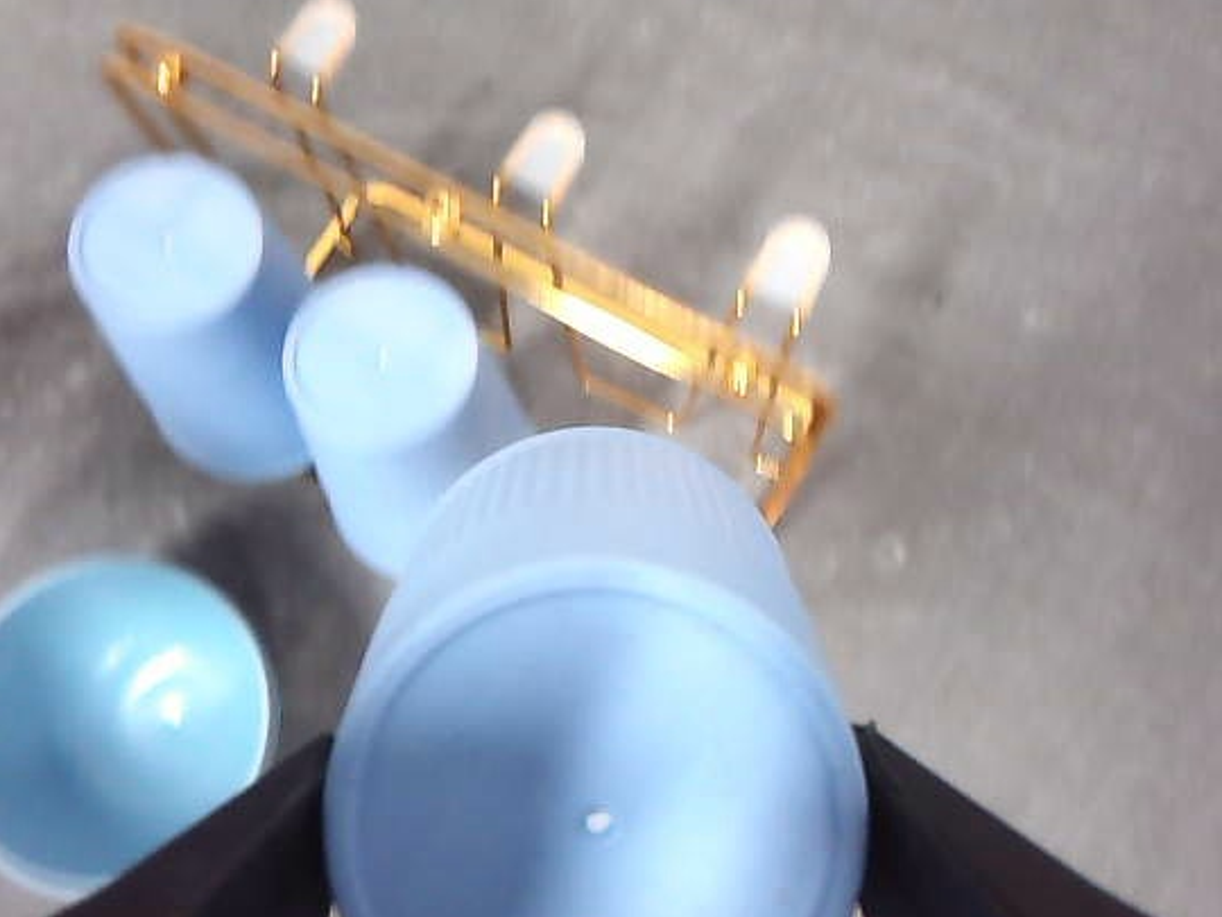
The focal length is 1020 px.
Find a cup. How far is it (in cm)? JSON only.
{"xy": [188, 281], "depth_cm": 29.7}
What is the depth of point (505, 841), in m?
0.104
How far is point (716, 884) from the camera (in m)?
0.104
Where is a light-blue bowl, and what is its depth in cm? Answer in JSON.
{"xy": [112, 700], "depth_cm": 41.0}
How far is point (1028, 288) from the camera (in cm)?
43.1
